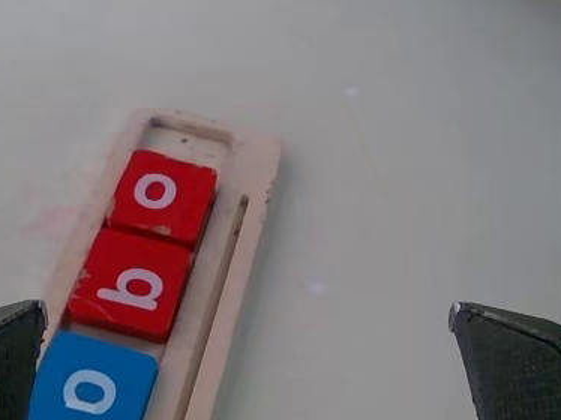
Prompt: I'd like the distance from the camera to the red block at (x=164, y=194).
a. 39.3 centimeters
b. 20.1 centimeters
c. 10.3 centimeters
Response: b.

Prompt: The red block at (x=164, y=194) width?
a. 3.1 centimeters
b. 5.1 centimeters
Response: a.

